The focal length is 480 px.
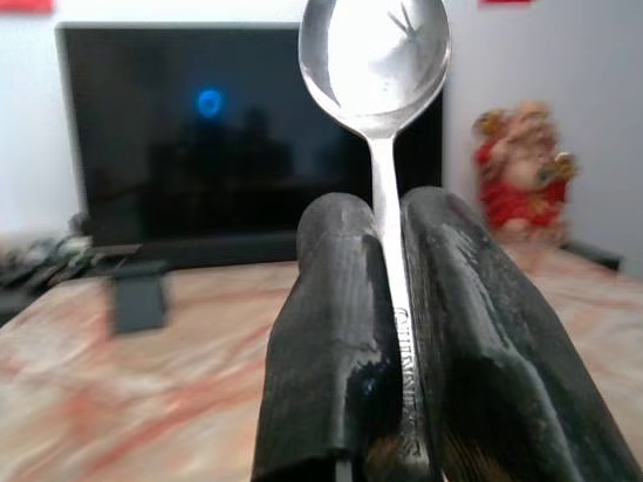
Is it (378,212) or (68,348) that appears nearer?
(378,212)

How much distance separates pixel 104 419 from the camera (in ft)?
1.296

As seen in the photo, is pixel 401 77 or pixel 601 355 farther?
pixel 601 355

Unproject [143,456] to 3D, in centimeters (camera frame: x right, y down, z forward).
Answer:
(-13.0, 15.7, 34.7)

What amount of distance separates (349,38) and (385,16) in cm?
1.0

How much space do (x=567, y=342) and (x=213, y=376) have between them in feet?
1.395

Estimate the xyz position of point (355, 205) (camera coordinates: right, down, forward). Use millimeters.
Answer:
(6, -6, 85)

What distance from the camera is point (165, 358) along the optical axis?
493mm

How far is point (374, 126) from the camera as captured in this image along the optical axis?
113mm

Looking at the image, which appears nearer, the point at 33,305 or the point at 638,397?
the point at 638,397

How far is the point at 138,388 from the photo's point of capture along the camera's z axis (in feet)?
1.437

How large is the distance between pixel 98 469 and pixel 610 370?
0.438 m

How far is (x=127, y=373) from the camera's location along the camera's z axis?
465 mm

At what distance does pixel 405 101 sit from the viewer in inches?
4.47

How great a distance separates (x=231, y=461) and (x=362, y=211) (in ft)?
1.021

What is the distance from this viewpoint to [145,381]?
1.472 feet

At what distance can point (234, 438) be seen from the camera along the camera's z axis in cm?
36.3

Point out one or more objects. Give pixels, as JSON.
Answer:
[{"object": "dark television", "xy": [203, 138]}]
